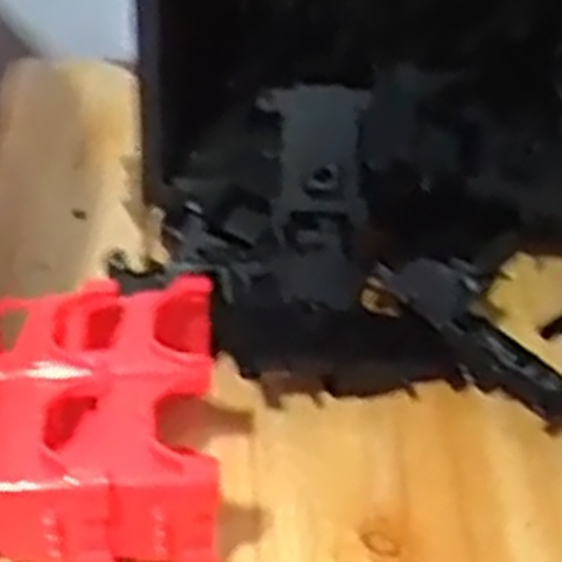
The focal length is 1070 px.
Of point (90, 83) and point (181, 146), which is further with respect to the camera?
point (90, 83)

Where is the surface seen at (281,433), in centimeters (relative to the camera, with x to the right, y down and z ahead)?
(0.0, 8.7, 61.1)

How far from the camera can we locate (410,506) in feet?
1.889

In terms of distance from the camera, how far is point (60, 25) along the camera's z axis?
1.031 metres

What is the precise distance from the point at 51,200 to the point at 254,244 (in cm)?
16.9

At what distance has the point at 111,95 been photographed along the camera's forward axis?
0.881 metres

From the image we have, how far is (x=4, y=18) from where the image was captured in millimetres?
1056

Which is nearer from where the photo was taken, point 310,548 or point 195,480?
point 195,480

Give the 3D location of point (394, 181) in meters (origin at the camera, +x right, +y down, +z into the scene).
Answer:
(0.066, -0.058, 0.641)

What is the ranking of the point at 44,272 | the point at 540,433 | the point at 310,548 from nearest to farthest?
the point at 310,548
the point at 540,433
the point at 44,272

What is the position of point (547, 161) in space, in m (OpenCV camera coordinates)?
(0.166, -0.074, 0.692)

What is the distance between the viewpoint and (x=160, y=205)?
0.760 meters

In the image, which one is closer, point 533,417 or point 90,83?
point 533,417

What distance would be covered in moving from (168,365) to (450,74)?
0.313 metres

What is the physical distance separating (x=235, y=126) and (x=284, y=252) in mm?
142

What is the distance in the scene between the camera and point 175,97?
0.737 m

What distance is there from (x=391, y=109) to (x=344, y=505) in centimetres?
23.7

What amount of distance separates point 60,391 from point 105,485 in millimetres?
62

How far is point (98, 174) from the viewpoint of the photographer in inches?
31.55

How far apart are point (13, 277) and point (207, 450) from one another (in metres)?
0.193

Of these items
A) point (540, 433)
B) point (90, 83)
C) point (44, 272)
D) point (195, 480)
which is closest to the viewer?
point (195, 480)

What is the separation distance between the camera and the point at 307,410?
2.047ft

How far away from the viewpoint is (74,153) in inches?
32.31
